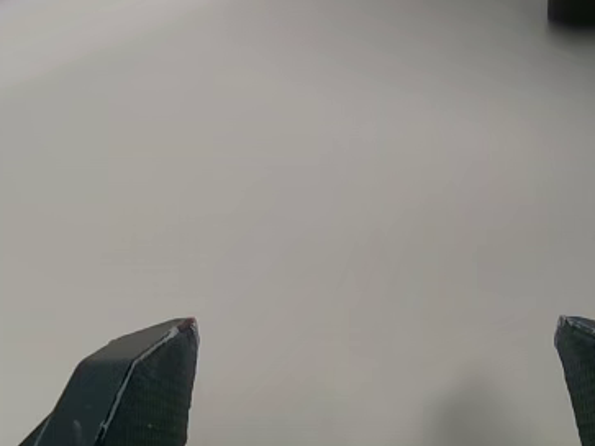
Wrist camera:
Input: Please tell me the depth of the spot at 169,428 as seen from the camera. A rough figure will do. Use a full sentence.
Output: From where the picture was taken, the spot at 169,428 is about 0.09 m away.
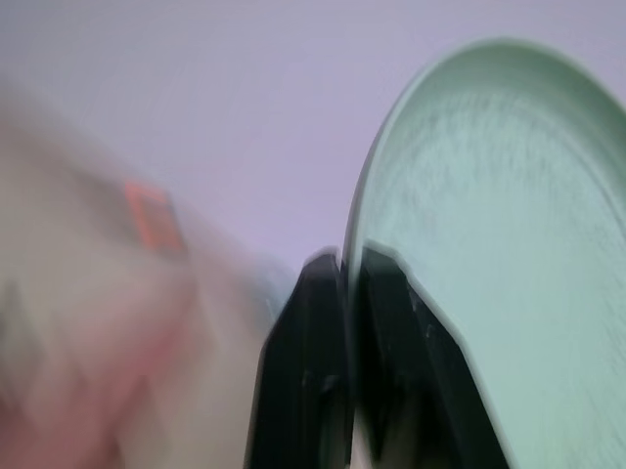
Input: Please tell me the depth of the spot at 336,276 as seen from the camera. A rough figure will do. Use a full sentence.
Output: From where the picture was taken, the spot at 336,276 is about 0.08 m away.
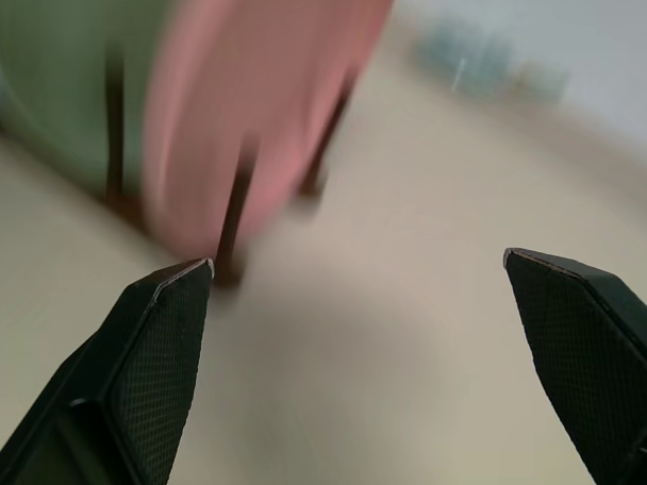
Input: Please tell me the depth of the spot at 111,345 as seen from the camera. A rough figure will do. Use a full sentence.
Output: From where the picture was taken, the spot at 111,345 is about 0.06 m away.
